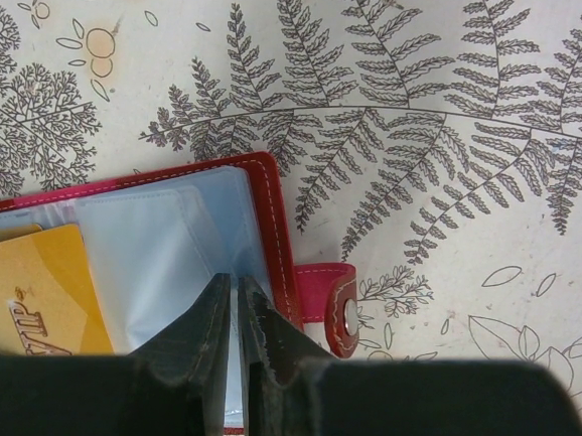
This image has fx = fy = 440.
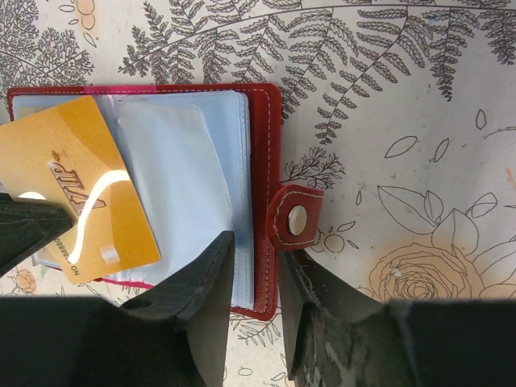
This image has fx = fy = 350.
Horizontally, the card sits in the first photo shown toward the left.
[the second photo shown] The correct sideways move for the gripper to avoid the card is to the right.
